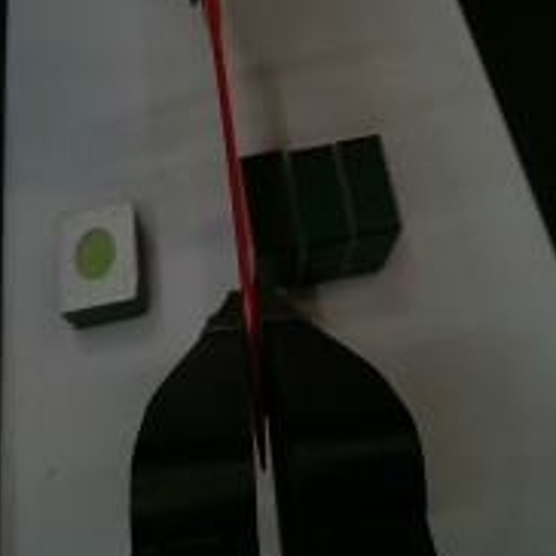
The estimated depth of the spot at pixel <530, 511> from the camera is 0.215 m.
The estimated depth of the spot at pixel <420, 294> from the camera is 0.240 m.
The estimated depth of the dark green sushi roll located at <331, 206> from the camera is 0.207 m.
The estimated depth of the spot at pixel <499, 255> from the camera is 0.249 m.
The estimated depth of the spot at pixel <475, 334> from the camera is 0.236 m.
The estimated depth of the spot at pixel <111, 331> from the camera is 0.229 m.
